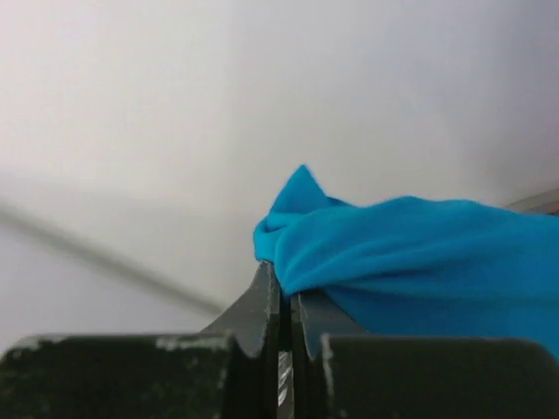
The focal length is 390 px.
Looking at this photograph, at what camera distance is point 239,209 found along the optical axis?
0.75 metres

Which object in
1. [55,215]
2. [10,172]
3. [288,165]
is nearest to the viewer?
[288,165]

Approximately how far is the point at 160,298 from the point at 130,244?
0.605 feet

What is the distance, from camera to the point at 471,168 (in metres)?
0.57

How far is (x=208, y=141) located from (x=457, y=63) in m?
0.36

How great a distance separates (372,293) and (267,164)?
0.53m

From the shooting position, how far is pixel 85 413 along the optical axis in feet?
0.10

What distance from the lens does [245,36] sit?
461mm

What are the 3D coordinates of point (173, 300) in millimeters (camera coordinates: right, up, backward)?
(-288, -248, -1064)

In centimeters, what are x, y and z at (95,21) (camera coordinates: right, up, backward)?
(-22.2, 22.7, -47.5)

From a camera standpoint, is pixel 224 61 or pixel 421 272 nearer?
pixel 421 272

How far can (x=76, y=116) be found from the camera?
23.94 inches

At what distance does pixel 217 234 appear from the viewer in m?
0.84

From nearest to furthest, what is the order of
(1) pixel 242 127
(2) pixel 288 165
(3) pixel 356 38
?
(3) pixel 356 38 → (1) pixel 242 127 → (2) pixel 288 165

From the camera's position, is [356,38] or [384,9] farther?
[356,38]

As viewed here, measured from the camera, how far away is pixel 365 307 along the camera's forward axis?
0.12 metres

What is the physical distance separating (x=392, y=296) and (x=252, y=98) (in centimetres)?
45.2

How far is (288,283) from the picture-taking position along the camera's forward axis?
0.363 ft

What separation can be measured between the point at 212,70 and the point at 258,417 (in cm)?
50.0

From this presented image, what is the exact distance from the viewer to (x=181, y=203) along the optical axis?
0.76 meters

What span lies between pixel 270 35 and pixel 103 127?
0.32 metres

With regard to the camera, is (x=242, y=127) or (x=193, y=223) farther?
(x=193, y=223)

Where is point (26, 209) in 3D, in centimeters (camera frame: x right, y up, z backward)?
(-55.4, 0.1, -86.3)
